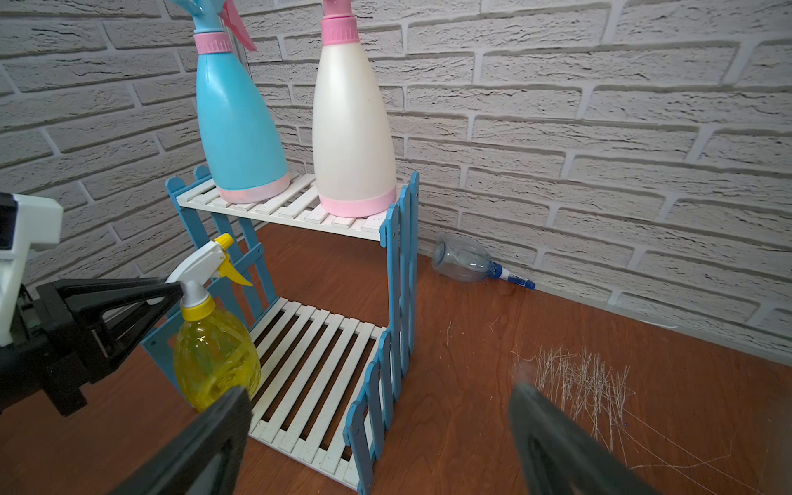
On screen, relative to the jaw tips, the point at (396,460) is lower.
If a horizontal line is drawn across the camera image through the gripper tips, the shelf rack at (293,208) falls above it.
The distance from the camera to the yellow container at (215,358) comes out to 31.9 cm.
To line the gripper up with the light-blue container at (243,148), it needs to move 15.0 cm to the left.
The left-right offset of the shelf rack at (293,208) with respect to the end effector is 10.1 cm to the left.
